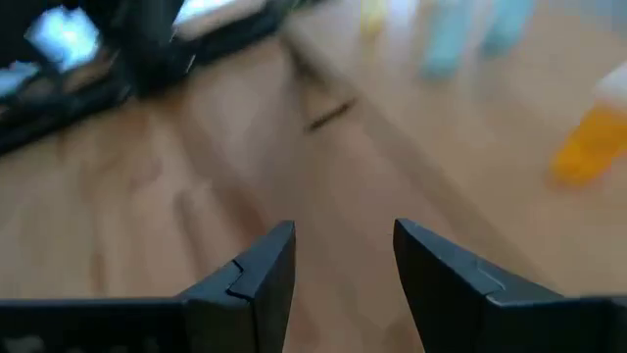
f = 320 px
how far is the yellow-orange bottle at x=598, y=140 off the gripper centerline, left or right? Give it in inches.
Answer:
Approximately 5.0 in to the right.
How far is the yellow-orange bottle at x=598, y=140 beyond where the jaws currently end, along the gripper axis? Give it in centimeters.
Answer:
5.7 cm.
